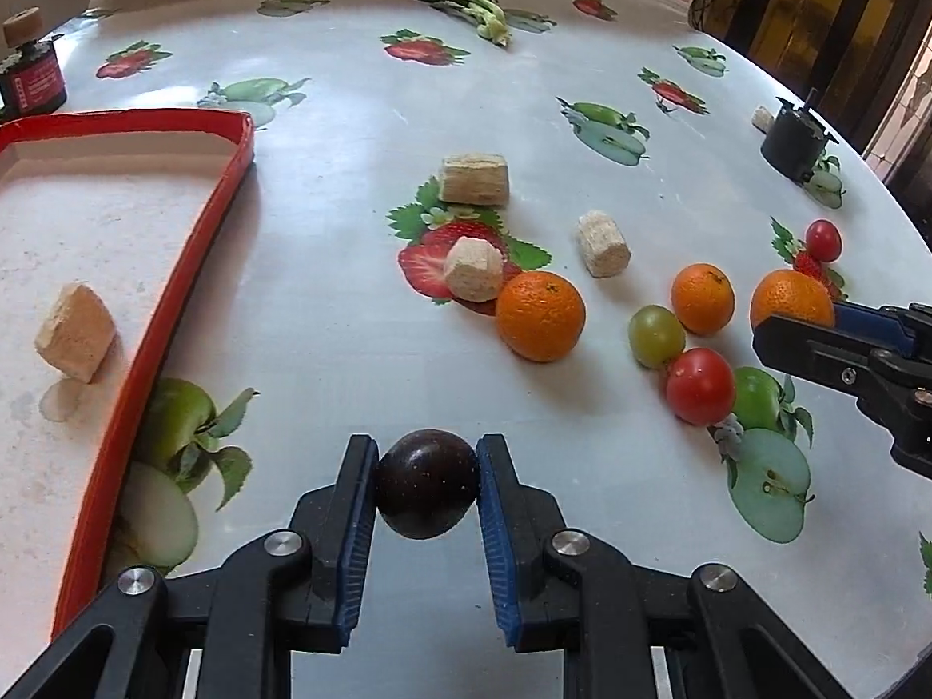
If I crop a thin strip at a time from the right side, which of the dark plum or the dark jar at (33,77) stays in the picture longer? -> the dark jar
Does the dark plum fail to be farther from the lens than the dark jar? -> yes
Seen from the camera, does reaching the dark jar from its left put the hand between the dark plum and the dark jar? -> no
